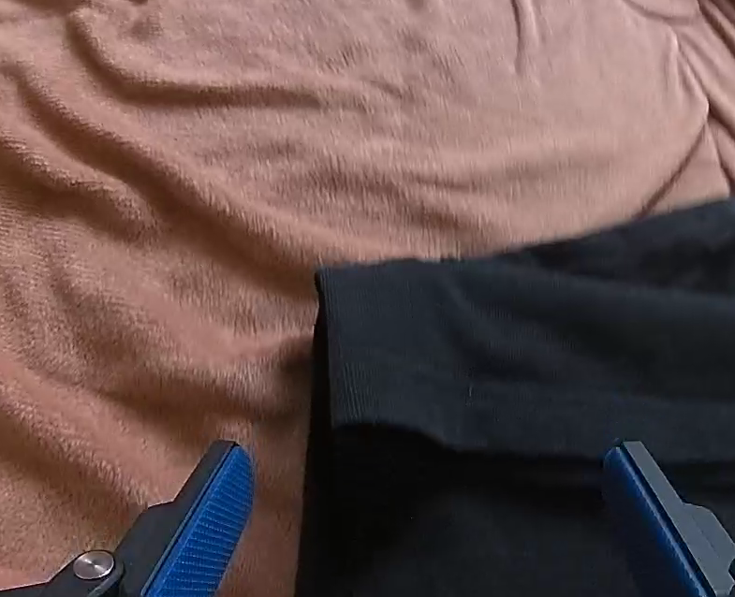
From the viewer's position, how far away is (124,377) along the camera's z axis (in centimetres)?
15.0

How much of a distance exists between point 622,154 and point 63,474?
214 mm

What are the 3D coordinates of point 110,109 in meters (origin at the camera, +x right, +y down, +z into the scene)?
(-0.096, -0.069, 0.191)

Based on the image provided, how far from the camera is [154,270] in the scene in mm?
166

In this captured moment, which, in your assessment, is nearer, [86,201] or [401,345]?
[401,345]

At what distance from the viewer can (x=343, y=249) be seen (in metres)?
0.170

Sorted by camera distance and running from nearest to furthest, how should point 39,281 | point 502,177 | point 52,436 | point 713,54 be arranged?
point 52,436 → point 39,281 → point 502,177 → point 713,54

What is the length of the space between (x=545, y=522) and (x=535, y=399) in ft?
0.106

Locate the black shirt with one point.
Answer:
(653,413)

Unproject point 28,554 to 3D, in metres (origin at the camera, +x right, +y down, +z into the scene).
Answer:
(-0.092, 0.068, 0.125)

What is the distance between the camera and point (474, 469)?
136 millimetres

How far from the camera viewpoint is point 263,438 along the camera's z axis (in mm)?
145

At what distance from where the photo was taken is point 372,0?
0.227 meters

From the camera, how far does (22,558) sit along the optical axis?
0.405 feet

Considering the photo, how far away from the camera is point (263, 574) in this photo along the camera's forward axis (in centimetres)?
13.0

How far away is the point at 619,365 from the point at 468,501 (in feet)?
0.182

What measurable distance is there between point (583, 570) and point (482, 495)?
0.111 ft

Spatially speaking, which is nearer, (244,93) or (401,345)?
(401,345)
